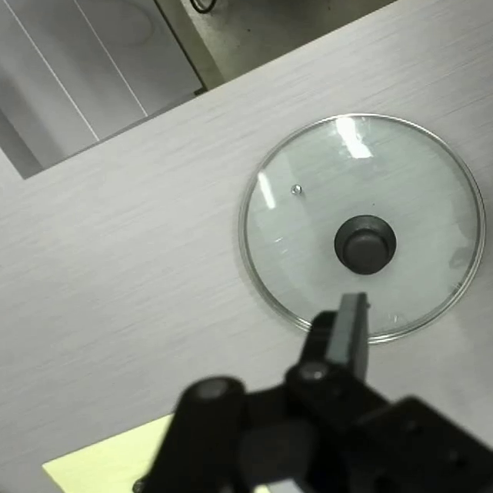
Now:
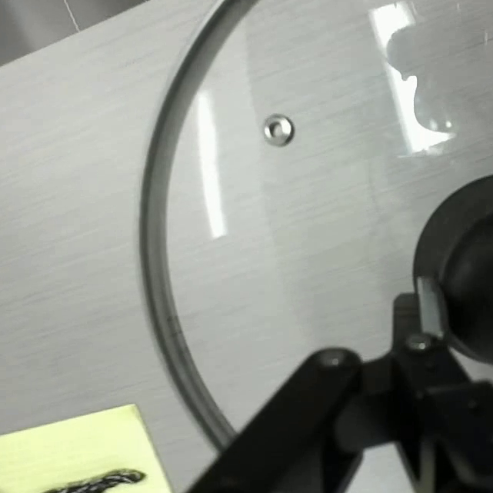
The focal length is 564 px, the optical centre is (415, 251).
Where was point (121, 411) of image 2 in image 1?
hidden
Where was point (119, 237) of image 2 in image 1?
[185, 278]
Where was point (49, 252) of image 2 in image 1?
[125, 298]
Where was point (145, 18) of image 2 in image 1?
[189, 111]
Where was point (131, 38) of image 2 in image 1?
[178, 128]
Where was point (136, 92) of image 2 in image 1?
[188, 169]
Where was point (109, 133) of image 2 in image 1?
[168, 202]
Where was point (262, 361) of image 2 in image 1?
hidden
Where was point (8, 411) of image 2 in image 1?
[102, 422]
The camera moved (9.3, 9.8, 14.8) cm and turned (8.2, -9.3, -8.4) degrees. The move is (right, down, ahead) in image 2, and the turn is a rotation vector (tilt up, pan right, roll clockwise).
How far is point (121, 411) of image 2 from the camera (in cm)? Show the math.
In image 1: hidden, so can't triangulate
Depth by eye ≈ 51.2 cm
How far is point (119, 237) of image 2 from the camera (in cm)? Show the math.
In image 1: (185, 278)
Lens distortion: small
Without the rotation = (185, 278) rotated by (-8.2, 9.3, 8.4) degrees = (276, 330)
Parallax in x = 276 - 119 = 157 px
Pixels from centre = 276 - 415 = -139 px
Depth = (focal length · move right - pixels from centre · move ahead) / parallax = (564 · 9.3 - (-139) · 14.8) / 157 = (5245.2 - (-2057.2)) / 157 = 7302.4 / 157 = 46.5 cm
